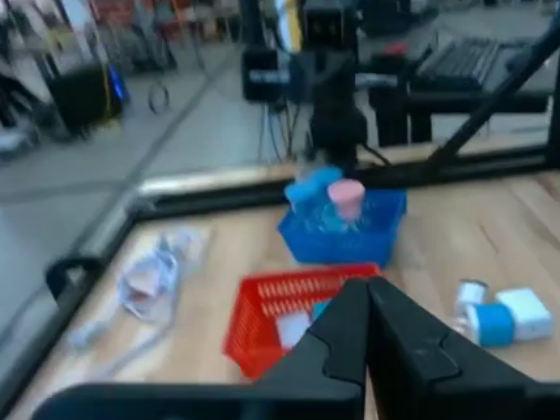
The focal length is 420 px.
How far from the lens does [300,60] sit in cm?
46.0

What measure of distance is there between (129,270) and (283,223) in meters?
0.218

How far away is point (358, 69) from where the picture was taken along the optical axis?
1.575 ft

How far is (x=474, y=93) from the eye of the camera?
33.24 inches

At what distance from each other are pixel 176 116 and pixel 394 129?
3556mm

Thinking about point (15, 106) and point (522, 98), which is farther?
point (15, 106)

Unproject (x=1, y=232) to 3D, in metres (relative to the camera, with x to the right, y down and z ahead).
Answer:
(-1.677, 0.142, 2.755)

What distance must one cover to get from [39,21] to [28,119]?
1040mm

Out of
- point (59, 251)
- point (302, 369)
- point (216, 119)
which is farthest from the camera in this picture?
point (216, 119)

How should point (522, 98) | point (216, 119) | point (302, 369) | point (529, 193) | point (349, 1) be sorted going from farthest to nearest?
point (216, 119)
point (522, 98)
point (529, 193)
point (349, 1)
point (302, 369)

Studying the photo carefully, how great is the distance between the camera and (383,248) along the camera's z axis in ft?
1.635

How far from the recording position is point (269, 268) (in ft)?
1.866

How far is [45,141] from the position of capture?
4.240 meters

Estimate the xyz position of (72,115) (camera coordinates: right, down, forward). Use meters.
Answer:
(-1.854, -0.852, 4.049)

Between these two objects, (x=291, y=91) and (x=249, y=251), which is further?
(x=249, y=251)

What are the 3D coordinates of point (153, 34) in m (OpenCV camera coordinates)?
(-1.410, -1.983, 4.991)

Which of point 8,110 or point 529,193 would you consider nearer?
point 529,193

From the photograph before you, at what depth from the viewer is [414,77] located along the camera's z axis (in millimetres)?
911

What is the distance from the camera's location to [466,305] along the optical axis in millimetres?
406

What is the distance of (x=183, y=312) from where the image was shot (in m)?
0.526

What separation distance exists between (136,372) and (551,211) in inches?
22.18

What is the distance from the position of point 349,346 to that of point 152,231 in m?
0.671

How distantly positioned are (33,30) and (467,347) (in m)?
5.317
